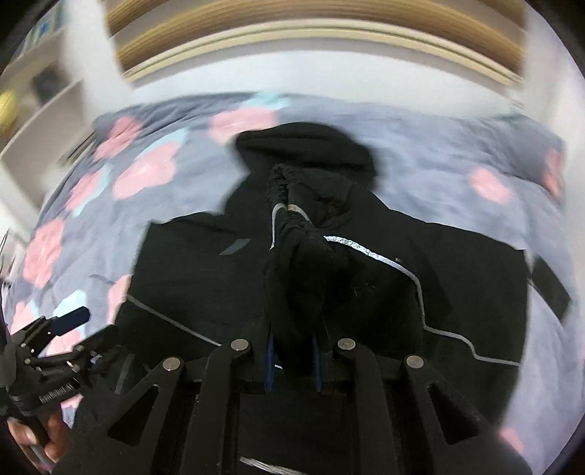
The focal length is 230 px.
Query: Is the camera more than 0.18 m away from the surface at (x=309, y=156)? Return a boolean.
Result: True
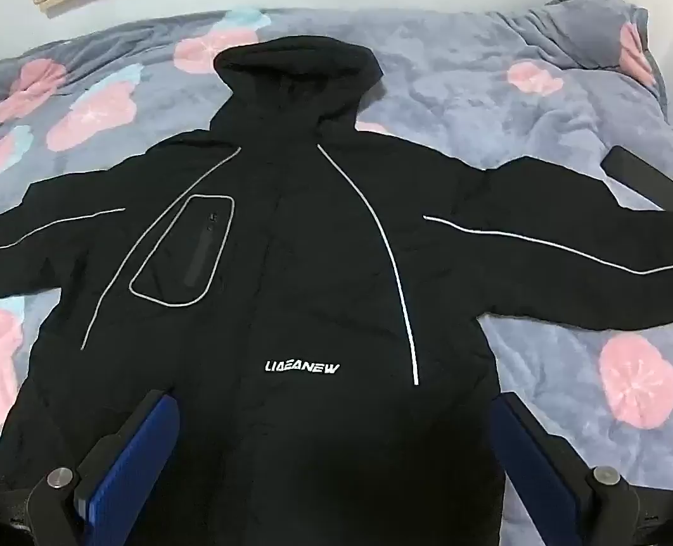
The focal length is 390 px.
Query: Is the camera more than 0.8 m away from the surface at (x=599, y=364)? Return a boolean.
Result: False
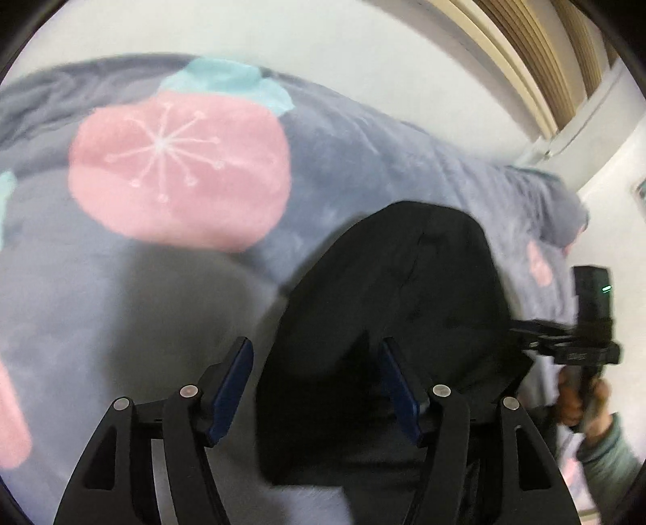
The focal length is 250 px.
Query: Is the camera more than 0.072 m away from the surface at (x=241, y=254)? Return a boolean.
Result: True
